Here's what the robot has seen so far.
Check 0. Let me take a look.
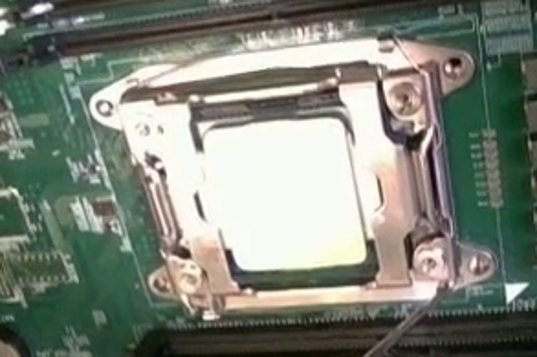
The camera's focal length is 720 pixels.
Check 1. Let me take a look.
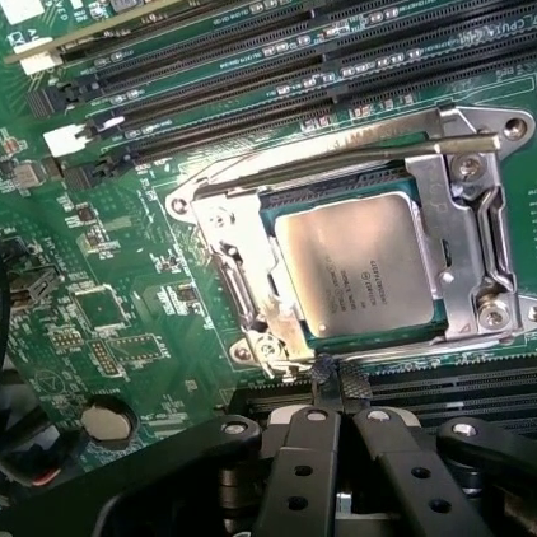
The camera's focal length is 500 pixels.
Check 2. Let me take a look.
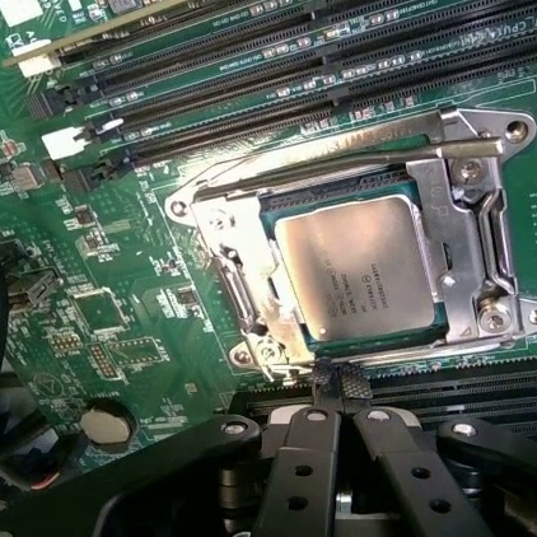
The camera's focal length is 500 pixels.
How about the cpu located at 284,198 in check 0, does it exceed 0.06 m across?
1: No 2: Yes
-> 1
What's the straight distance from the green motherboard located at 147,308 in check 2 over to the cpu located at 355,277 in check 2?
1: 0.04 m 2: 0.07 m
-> 2
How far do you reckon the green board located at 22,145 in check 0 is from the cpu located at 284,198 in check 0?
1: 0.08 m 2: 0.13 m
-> 1
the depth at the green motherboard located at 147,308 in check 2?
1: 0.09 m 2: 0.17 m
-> 2
